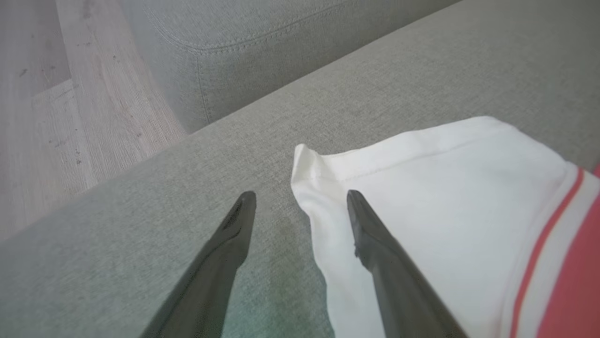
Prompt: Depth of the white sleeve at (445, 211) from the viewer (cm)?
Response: 12.3 centimetres

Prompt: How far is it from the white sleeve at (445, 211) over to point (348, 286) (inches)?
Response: 2.7 inches

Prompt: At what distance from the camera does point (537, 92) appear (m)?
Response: 0.163 metres

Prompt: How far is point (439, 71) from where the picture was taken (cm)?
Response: 17.9 centimetres

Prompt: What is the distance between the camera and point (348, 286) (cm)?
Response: 10.5 centimetres

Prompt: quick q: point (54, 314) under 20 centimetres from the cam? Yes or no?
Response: yes

